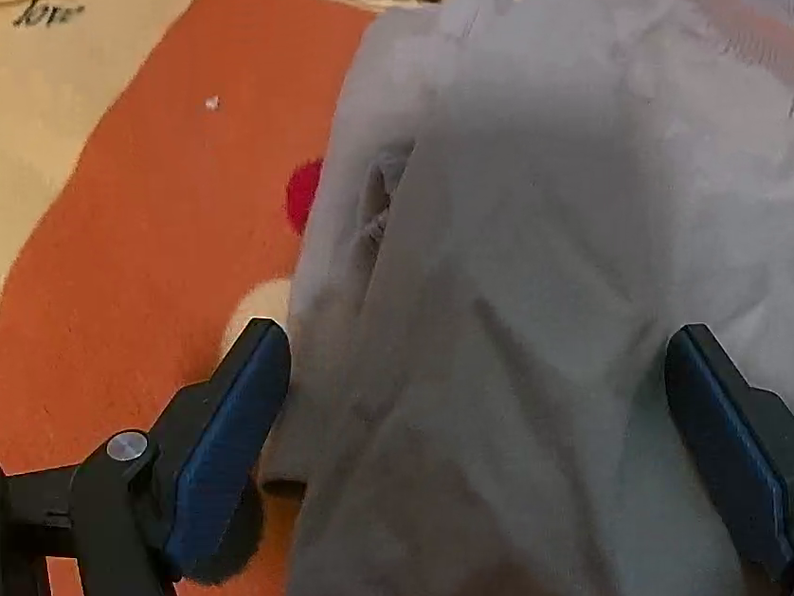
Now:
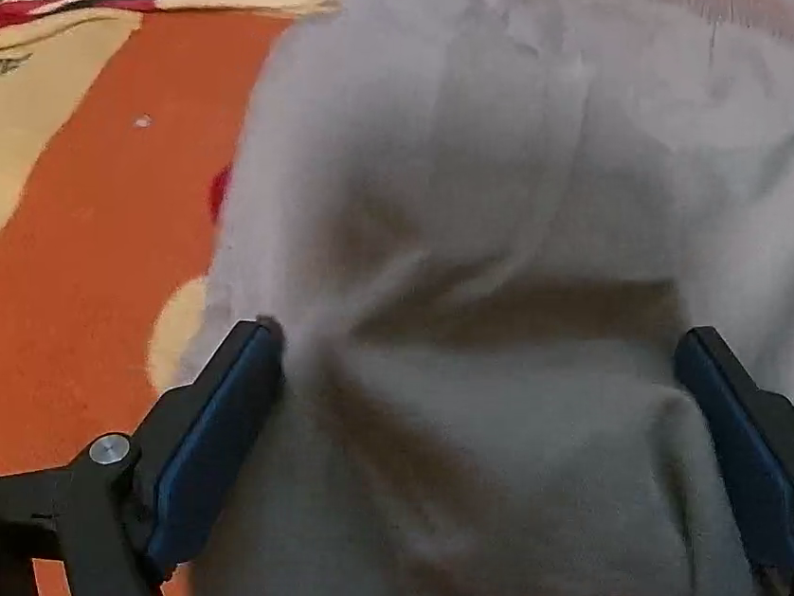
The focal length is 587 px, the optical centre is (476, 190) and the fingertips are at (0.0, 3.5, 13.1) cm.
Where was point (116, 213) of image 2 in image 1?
[182, 199]
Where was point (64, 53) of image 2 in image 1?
[120, 11]
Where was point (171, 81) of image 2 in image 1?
[240, 61]
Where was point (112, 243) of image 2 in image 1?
[178, 232]
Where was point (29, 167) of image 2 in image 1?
[85, 134]
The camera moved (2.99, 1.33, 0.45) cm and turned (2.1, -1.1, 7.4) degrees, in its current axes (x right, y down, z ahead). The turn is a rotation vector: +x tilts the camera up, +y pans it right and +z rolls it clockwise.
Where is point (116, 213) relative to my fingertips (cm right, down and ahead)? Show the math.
In image 1: (182, 199)
Lens distortion: too large to triangulate
Depth by eye ~ 16.8 cm
Right of the camera ~ -12.0 cm
Down from the camera ~ 0.8 cm
From the fingertips = (right, down, depth) - fingertips = (-12.0, 0.8, 16.8) - (0.0, 3.5, 13.1) = (-12.0, -2.7, 3.7) cm
Between the fingers? no
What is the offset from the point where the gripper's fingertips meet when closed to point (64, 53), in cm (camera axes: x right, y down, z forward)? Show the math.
In image 1: (120, 11)
Lens distortion: too large to triangulate
Depth by eye ~ 22.3 cm
Right of the camera ~ -19.6 cm
Down from the camera ~ -6.5 cm
From the fingertips = (right, down, depth) - fingertips = (-19.6, -6.5, 22.3) - (0.0, 3.5, 13.1) = (-19.6, -10.0, 9.2) cm
Between the fingers? no
